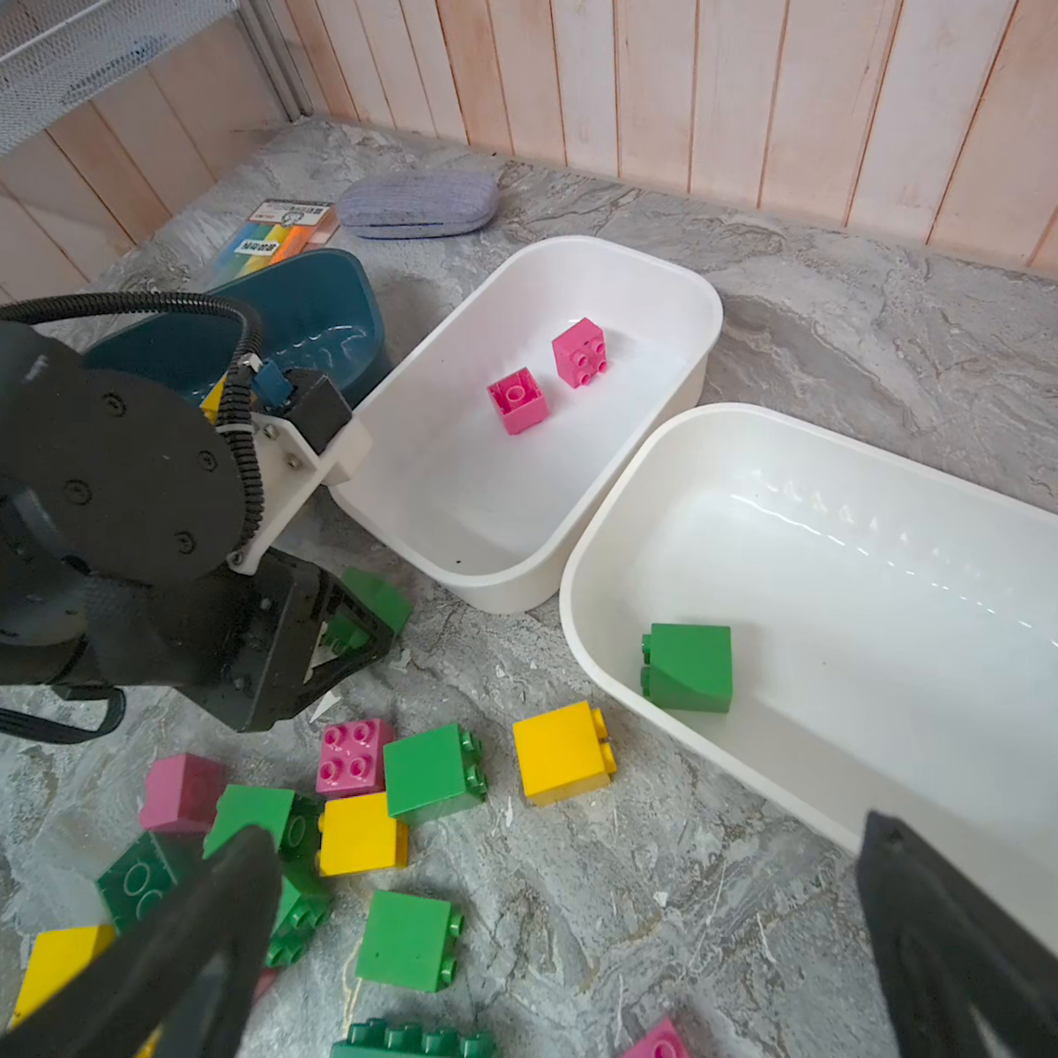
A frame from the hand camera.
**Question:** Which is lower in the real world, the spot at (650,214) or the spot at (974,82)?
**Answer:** the spot at (650,214)

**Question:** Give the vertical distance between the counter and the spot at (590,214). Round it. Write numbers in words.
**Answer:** zero centimetres

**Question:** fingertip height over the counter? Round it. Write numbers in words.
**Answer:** twenty-one centimetres

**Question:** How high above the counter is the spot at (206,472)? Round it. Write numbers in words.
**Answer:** nineteen centimetres

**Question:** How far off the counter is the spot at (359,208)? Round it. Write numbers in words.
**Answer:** three centimetres

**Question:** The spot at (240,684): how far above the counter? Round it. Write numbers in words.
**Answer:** ten centimetres

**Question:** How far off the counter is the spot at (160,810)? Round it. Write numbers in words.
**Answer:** three centimetres

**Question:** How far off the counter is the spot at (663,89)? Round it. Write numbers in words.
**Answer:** six centimetres

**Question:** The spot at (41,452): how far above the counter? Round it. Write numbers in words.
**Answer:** twenty-three centimetres

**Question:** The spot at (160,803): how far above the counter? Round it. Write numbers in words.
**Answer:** three centimetres

